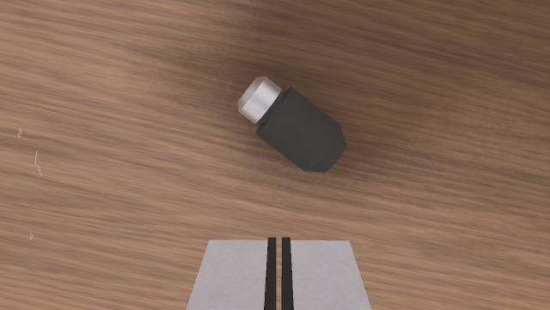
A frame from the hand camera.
I'm aiming for point (x=86, y=306): left or right from here?
A) left
B) right
A
left/right + up/down from the gripper's centerline to the plug
right 0.01 meters / up 0.01 meters
gripper pushed 0.15 meters where it points... still short of the plug?
A) No
B) Yes
A
I'd like to know the vertical offset, gripper frame, from my fingers' line to point (x=86, y=306).
A) up 0.09 meters
B) down 0.09 meters
B
what sideways move puts the gripper in line with point (x=326, y=207)?
A) right 0.02 meters
B) left 0.02 meters
A
Measure the sideways offset of point (x=406, y=200) from the jaws.
A) right 0.06 meters
B) left 0.06 meters
A
How far should I advance the hand so its fingertips are level with point (x=406, y=200)?
A) 0.14 meters
B) 0.28 meters
C) 0.07 meters
A
